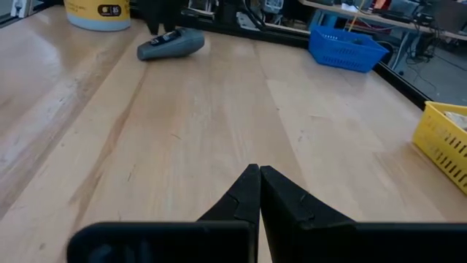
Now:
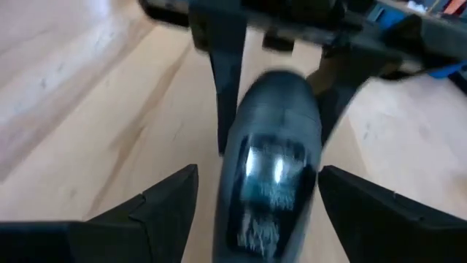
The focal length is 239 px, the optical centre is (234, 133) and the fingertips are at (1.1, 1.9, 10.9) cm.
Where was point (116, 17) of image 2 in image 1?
[65, 82]
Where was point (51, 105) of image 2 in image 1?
[13, 176]
